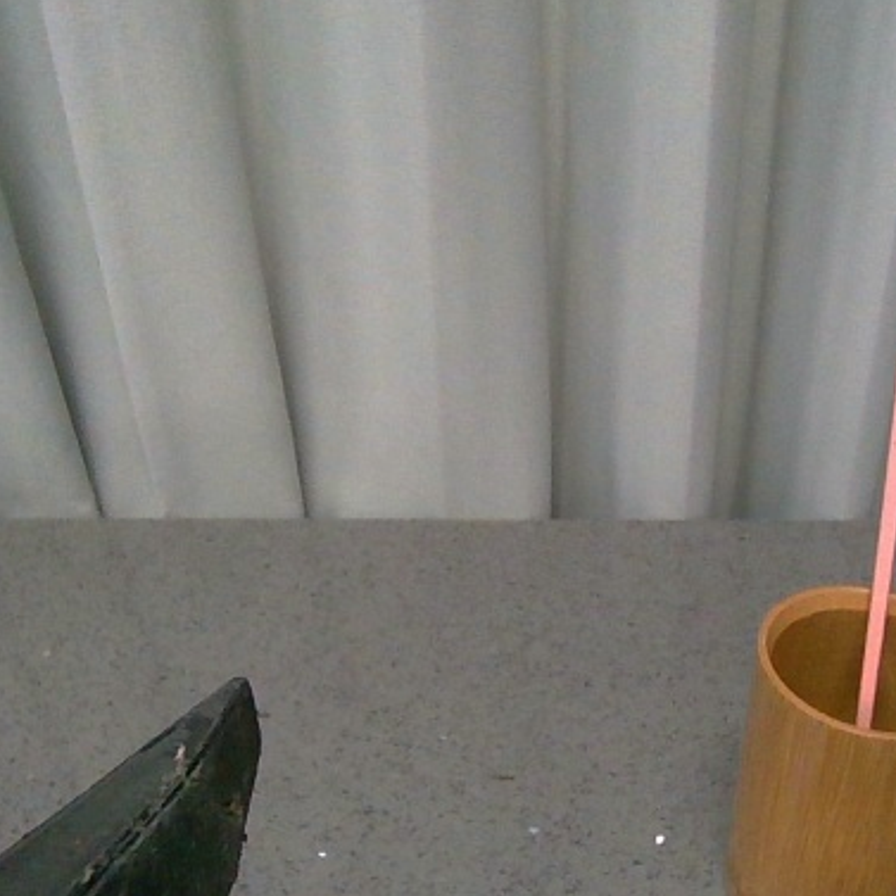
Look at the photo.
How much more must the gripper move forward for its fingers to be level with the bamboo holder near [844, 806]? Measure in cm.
Approximately 15.1 centimetres.
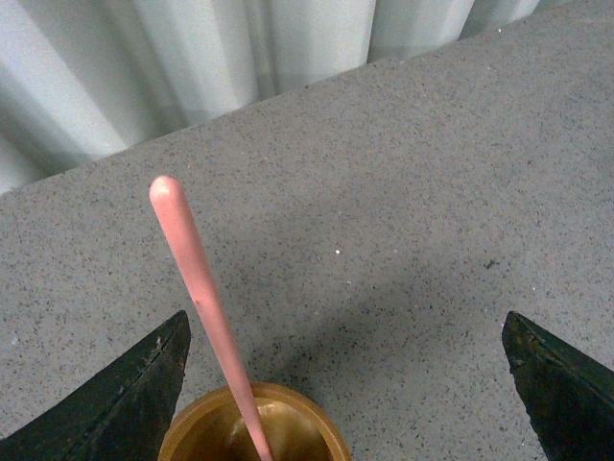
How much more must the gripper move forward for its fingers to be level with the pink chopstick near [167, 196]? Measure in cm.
Approximately 0.6 centimetres.
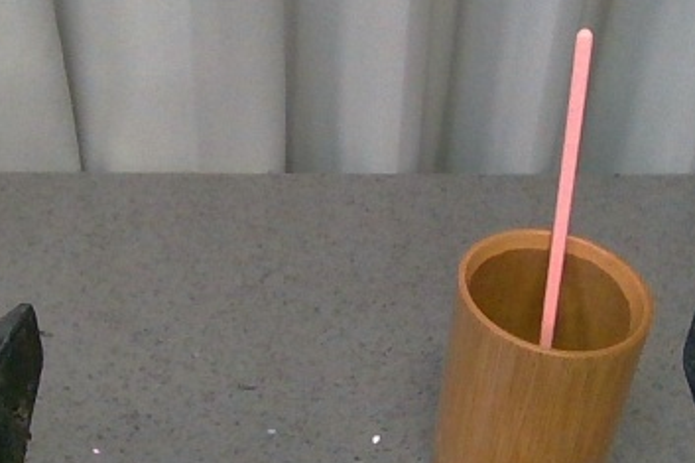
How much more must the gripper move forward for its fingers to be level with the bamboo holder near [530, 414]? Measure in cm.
Approximately 15.0 centimetres.
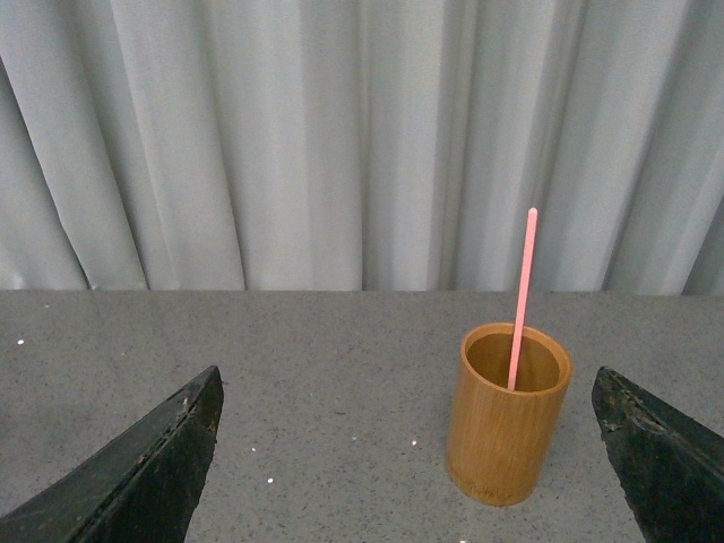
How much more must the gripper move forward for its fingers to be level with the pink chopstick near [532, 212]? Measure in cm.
Approximately 26.3 centimetres.
